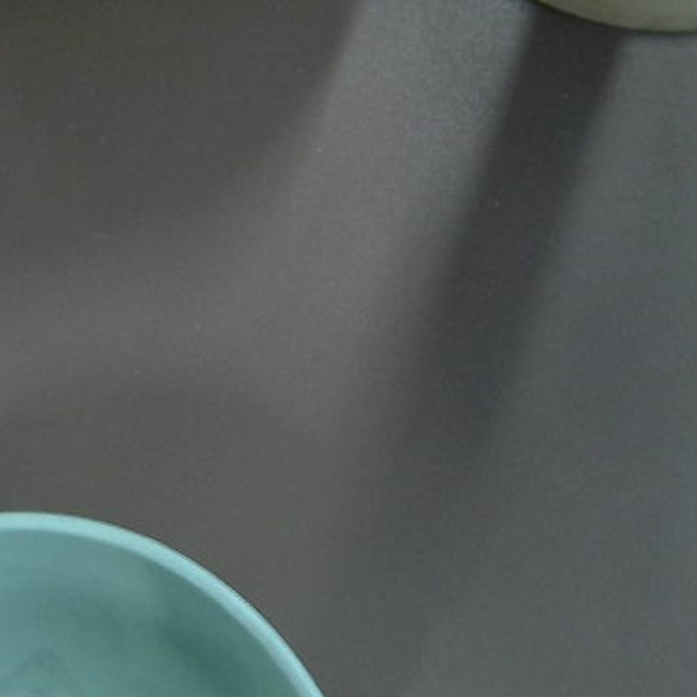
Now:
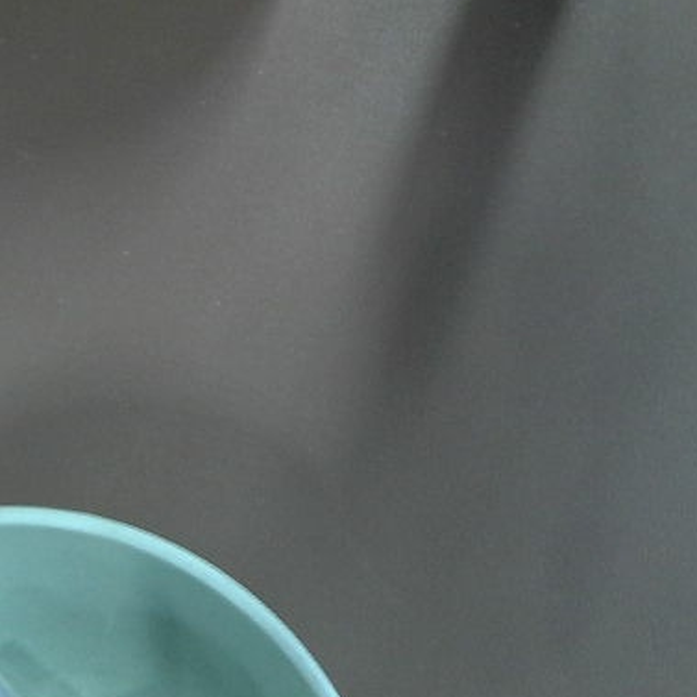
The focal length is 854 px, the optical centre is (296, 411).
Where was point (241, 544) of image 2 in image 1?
[313, 600]
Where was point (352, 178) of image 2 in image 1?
[409, 249]
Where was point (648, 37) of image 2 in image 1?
[691, 105]
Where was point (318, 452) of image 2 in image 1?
[384, 511]
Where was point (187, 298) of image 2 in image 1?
[256, 368]
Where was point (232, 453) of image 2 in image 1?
[302, 515]
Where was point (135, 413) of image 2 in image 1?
[211, 478]
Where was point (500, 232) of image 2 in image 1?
[552, 297]
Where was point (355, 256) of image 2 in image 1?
[415, 324]
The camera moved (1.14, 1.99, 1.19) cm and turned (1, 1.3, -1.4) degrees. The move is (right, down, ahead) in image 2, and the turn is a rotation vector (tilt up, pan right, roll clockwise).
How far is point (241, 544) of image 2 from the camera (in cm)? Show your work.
Match in image 1: (313, 600)
Lens distortion: small
Corrected for the turn = (313, 600) rotated by (-1, -1.3, 1.4) degrees = (289, 616)
Parallax in y = 616 - 544 = 72 px
Pixels from centre = 616 - 411 = 205 px
Depth = (focal length * move down - pixels from centre * move ahead) / parallax = (854 * 1.99 - 205 * 1.19) / 72 = (1699.46 - 243.95) / 72 = 1455.51 / 72 = 20.2 cm
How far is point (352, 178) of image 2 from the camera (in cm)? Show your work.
Match in image 1: (409, 249)
Lens distortion: small
Corrected for the turn = (409, 249) rotated by (-1, -1.3, 1.4) degrees = (393, 267)
Parallax in y = 267 - 178 = 89 px
Pixels from centre = 267 - 411 = -144 px
Depth = (focal length * move down - pixels from centre * move ahead) / parallax = (854 * 1.99 - (-144) * 1.19) / 89 = (1699.46 - (-171.36)) / 89 = 1870.82 / 89 = 21.0 cm
